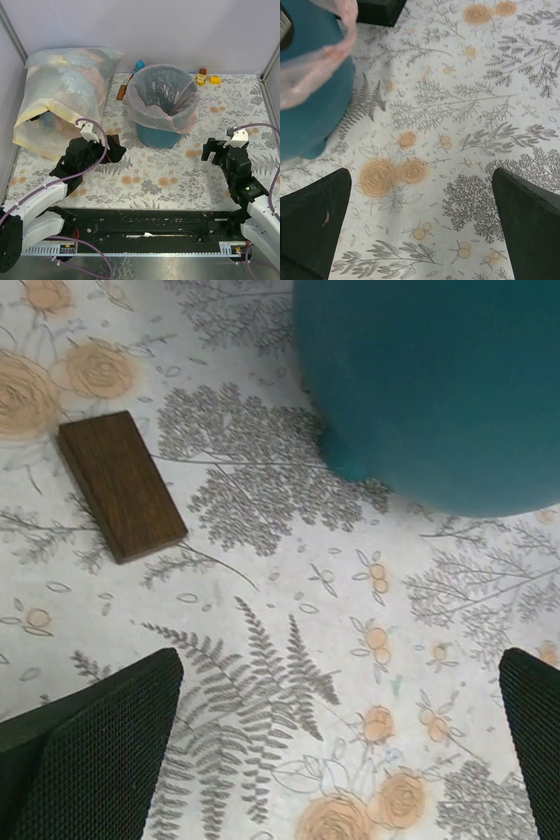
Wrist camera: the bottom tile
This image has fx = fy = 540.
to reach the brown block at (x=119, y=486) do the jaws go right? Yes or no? no
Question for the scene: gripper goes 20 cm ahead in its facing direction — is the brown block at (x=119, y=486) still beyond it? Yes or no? no
